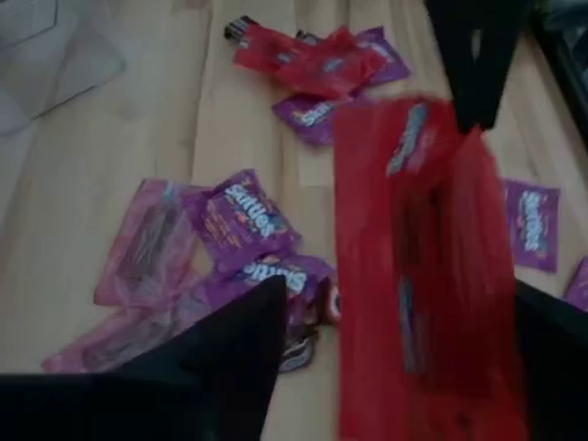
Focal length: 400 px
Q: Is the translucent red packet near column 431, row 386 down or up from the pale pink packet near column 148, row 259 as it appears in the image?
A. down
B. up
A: A
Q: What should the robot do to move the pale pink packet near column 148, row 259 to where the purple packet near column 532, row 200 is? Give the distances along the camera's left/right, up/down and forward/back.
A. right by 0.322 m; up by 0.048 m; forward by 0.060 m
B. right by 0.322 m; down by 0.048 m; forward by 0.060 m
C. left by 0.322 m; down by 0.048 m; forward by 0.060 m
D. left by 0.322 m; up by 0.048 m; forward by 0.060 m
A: A
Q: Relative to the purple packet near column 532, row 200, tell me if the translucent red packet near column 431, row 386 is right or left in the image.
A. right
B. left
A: B
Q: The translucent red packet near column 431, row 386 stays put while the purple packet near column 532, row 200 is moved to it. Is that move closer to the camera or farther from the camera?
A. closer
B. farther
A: A
